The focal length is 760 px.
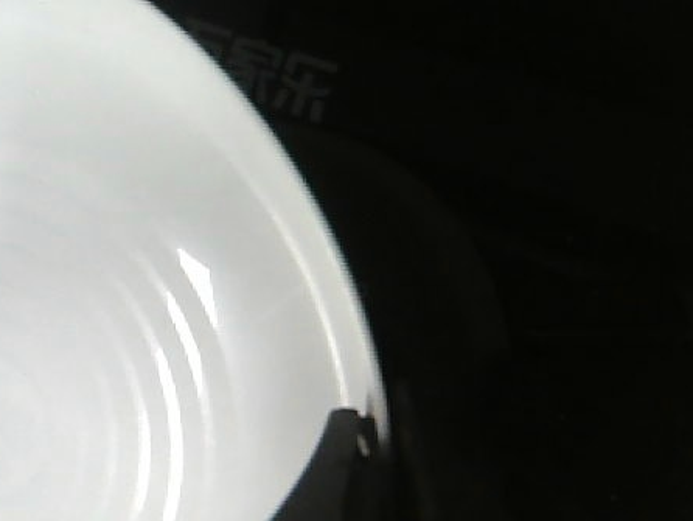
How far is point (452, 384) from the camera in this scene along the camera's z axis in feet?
0.538

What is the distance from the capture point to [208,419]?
0.435ft

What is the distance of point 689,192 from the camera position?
0.527ft

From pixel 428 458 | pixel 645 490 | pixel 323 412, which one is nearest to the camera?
pixel 428 458

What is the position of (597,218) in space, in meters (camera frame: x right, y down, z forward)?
(0.055, -0.009, 0.166)

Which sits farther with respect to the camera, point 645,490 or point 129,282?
point 645,490

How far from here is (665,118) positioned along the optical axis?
0.163 m

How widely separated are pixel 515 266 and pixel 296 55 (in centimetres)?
7.5

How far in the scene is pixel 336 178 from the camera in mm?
172

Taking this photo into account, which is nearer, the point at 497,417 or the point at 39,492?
the point at 39,492

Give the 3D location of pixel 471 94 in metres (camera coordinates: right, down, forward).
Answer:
(0.029, -0.038, 0.176)

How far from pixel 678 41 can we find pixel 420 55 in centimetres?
5.6

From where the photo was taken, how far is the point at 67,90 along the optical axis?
0.426 ft

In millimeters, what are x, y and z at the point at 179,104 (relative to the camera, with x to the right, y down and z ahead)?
(-27, -25, 126)

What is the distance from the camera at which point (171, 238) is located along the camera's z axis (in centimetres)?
13.1

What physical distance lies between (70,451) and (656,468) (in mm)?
113

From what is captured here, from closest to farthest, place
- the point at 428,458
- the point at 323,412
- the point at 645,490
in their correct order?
1. the point at 428,458
2. the point at 323,412
3. the point at 645,490

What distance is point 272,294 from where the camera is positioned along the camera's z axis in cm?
12.4

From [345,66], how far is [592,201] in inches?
2.64

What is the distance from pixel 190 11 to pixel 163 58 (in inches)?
3.37

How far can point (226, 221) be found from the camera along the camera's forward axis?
0.126 meters

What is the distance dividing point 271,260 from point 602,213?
81 millimetres

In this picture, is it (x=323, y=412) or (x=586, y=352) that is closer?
(x=323, y=412)
